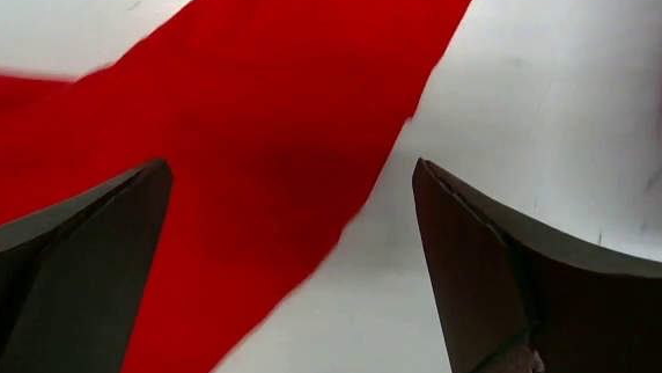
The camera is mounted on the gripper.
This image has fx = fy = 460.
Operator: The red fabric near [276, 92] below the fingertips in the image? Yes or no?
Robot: no
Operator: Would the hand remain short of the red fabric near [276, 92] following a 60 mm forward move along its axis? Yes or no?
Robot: yes
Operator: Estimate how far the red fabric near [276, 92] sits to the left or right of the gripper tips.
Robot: left 12 mm
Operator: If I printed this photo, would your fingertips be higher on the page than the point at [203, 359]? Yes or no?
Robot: yes
